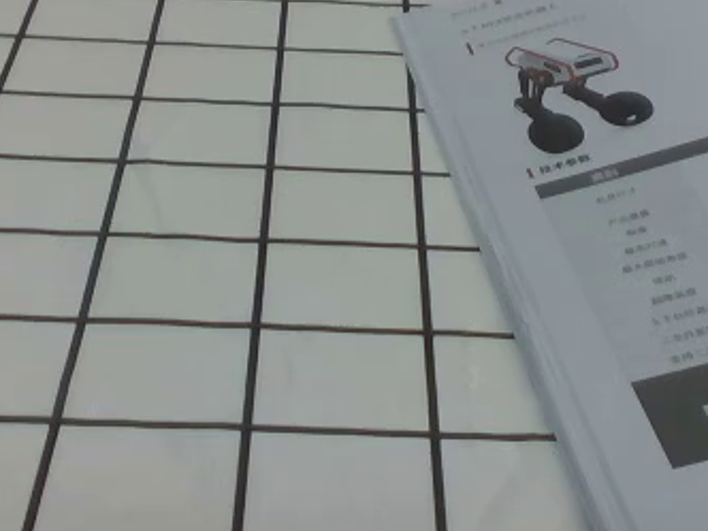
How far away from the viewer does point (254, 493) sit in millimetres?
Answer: 311 millimetres
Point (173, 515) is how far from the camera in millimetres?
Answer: 306 millimetres
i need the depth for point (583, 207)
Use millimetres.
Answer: 391 millimetres
